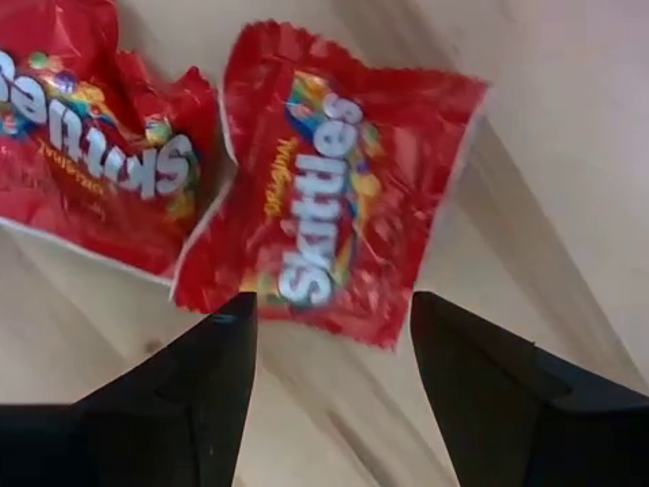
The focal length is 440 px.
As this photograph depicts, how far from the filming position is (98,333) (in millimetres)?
132

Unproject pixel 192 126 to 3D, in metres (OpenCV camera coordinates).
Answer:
(-0.033, -0.029, 0.107)

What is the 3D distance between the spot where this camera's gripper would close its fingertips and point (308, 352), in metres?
0.036

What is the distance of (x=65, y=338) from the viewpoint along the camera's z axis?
0.431 ft

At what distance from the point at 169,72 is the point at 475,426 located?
11.1 cm

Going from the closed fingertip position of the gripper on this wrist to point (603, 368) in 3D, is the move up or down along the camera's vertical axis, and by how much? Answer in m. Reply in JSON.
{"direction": "down", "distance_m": 0.024}

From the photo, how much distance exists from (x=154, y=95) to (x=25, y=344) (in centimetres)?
8.9

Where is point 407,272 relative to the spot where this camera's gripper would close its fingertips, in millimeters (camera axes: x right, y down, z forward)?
(19, -9, 20)

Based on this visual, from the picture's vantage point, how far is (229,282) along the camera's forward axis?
0.119 meters

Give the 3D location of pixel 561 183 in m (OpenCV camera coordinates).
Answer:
(0.070, -0.018, 0.133)

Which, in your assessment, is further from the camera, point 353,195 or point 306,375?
point 306,375

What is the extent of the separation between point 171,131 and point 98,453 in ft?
0.275

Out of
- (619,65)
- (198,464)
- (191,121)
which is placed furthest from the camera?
(619,65)

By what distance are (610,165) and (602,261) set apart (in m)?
0.030

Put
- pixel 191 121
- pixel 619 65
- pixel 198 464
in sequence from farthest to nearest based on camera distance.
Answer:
pixel 619 65
pixel 191 121
pixel 198 464

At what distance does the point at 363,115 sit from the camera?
114 millimetres

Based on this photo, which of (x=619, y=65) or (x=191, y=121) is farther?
(x=619, y=65)

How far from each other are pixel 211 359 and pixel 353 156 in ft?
0.216

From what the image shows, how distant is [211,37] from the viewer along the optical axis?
11.5cm

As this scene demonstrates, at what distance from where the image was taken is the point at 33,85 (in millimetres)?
93

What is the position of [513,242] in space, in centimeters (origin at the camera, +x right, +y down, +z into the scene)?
(5.7, 0.0, 13.6)

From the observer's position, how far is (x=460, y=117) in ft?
0.391

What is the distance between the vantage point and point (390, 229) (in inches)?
4.82

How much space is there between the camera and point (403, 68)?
12.0 cm

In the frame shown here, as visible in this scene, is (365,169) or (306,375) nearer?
(365,169)

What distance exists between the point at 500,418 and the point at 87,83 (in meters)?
0.107

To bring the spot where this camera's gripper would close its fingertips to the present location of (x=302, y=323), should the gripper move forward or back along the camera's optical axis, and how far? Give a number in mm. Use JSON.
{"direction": "forward", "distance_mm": 26}
